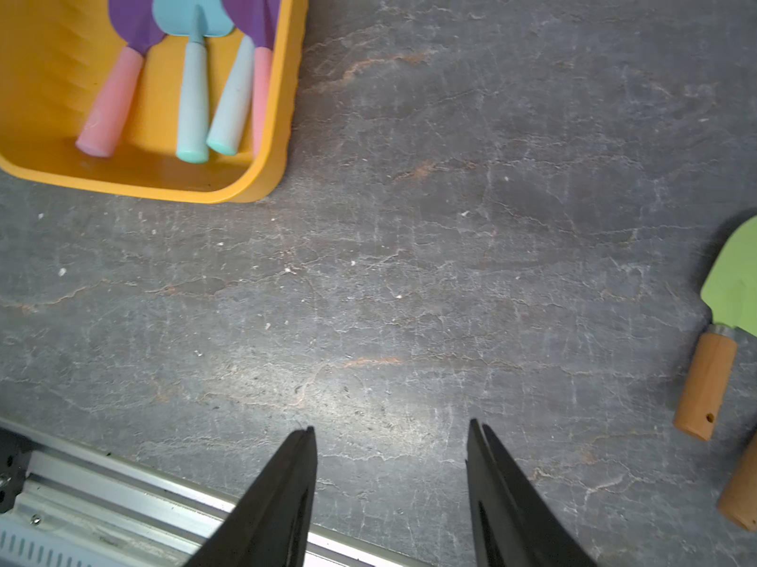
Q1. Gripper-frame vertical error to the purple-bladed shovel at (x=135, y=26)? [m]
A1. 0.153 up

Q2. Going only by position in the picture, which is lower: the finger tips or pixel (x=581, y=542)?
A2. pixel (x=581, y=542)

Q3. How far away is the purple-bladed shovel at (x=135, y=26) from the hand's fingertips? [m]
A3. 0.425

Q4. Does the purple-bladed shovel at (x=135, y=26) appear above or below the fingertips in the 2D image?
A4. above

